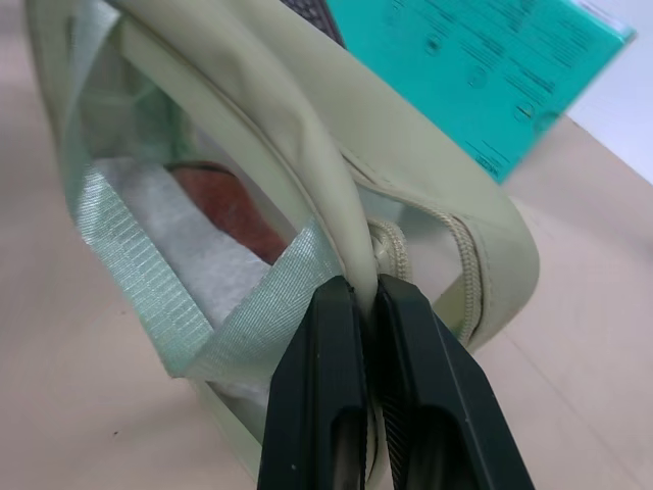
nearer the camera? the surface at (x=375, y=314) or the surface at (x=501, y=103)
surface at (x=375, y=314)
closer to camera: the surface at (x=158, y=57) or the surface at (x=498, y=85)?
surface at (x=158, y=57)
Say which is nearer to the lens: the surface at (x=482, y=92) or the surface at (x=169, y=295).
surface at (x=169, y=295)
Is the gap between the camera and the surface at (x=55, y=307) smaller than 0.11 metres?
No
